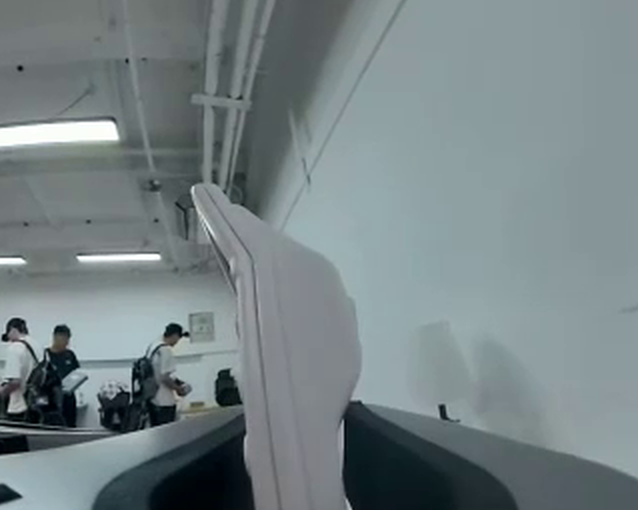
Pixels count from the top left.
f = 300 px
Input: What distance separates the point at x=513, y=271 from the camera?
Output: 58.5 centimetres.
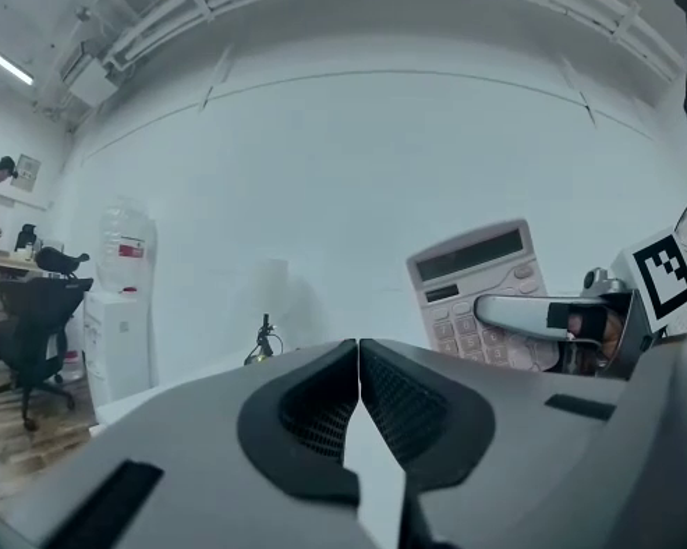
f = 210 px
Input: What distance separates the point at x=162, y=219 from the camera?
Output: 96.7 centimetres.
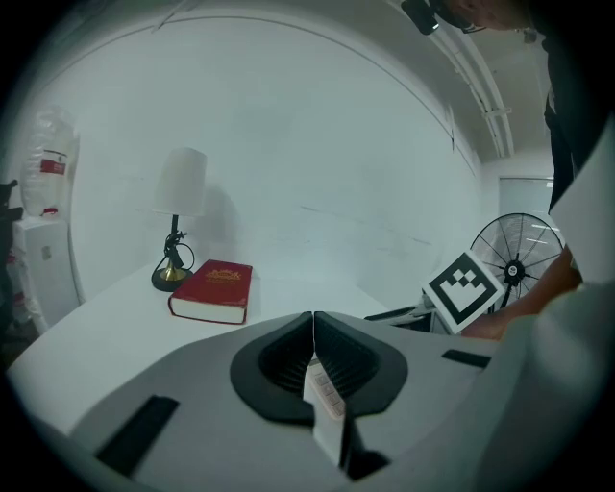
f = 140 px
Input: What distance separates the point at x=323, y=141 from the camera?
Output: 53.4 centimetres.
